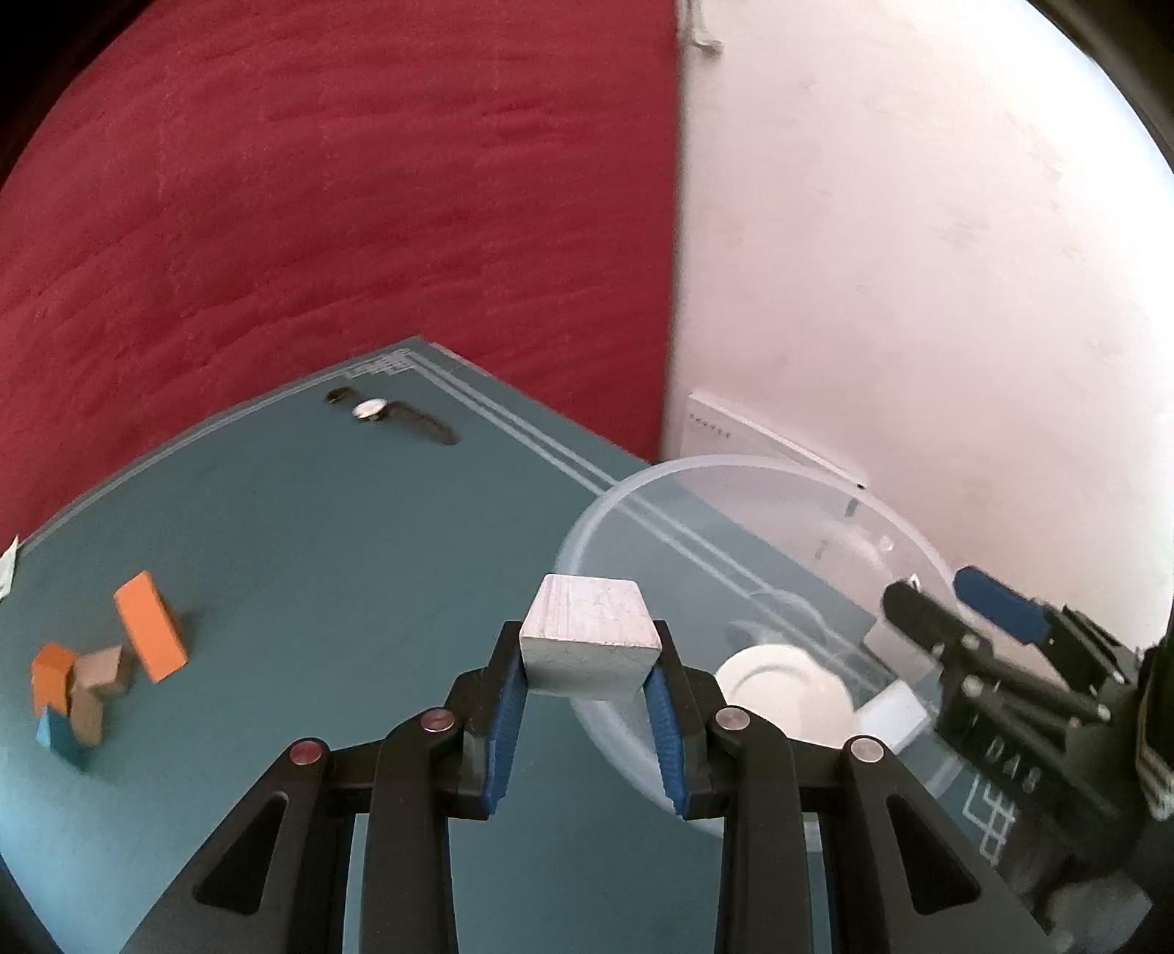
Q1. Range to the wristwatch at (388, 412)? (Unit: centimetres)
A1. 36.4cm

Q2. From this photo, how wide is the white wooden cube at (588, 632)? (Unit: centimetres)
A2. 3.2cm

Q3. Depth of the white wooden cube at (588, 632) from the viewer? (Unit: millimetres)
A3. 103mm

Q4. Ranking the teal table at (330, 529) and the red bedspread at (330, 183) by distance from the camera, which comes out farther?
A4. the red bedspread

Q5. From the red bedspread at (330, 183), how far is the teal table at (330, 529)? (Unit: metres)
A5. 0.408m

